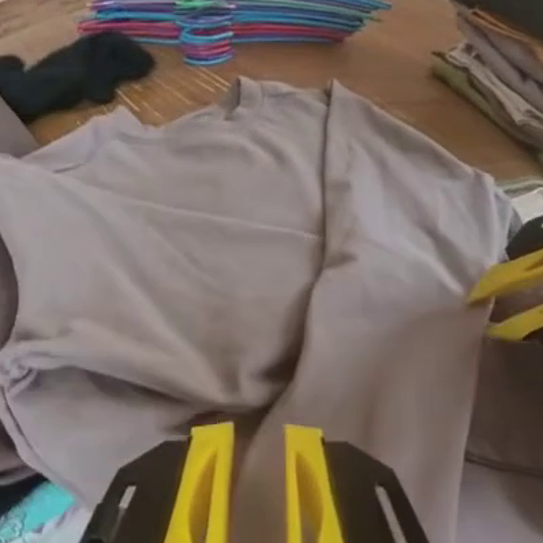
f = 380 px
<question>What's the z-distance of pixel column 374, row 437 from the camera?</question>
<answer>Roughly 222 mm</answer>
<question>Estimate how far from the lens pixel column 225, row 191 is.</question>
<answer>Roughly 368 mm</answer>
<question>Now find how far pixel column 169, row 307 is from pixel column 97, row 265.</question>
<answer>Roughly 64 mm</answer>
